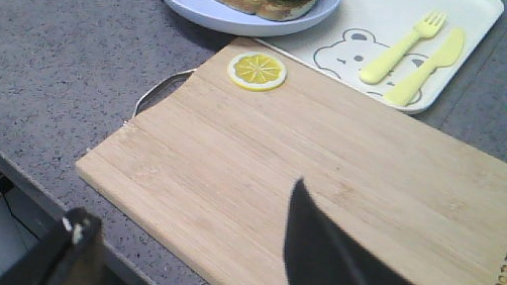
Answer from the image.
the cutting board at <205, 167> horizontal side vs hand: Right.
the lemon at <257, 71> from gripper fingertips: 392 mm.
